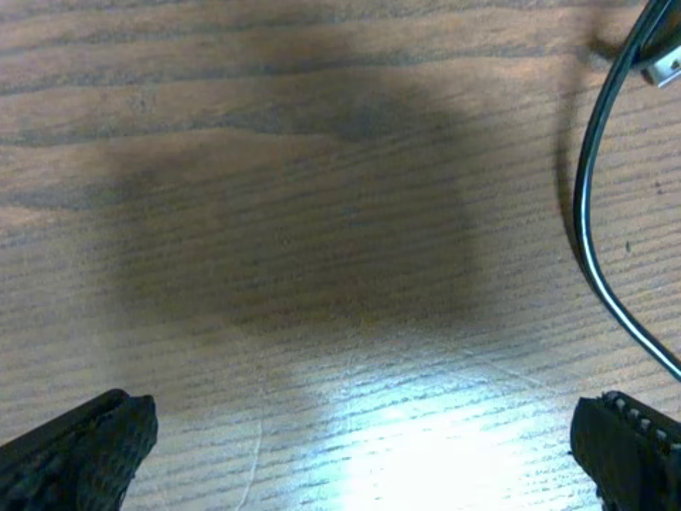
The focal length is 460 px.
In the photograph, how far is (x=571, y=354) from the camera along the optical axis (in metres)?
0.140

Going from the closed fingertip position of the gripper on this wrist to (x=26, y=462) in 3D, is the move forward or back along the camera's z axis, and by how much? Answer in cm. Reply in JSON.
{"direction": "back", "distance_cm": 3.1}

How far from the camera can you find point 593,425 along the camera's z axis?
8.9cm

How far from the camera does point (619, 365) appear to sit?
0.460ft

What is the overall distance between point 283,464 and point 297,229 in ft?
0.236

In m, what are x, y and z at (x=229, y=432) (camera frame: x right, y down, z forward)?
(-0.034, 0.054, 0.142)

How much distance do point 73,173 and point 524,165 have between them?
13.8 cm

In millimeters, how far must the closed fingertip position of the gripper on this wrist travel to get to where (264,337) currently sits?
55

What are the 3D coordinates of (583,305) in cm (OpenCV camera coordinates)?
(7.7, 1.6, 14.1)

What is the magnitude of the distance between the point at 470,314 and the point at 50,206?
13.2 centimetres

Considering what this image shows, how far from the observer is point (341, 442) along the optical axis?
0.141m

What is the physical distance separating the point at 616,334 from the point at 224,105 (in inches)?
5.56

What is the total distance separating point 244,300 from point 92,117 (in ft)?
0.236

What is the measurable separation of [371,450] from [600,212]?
0.340ft

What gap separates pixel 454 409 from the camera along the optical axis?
0.462 ft

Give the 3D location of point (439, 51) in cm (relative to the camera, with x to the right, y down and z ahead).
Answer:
(3.1, -6.3, 14.2)

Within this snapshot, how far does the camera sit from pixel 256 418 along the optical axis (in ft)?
0.464

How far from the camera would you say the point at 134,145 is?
0.467ft

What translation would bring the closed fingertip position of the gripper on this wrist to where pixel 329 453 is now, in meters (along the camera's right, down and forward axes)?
(-0.008, 0.027, 0.046)

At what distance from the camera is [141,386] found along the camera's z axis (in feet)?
0.465

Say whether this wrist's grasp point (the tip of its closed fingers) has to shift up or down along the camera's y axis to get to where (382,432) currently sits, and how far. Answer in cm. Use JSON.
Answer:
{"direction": "down", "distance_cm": 2.1}

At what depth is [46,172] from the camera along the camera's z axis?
0.143m
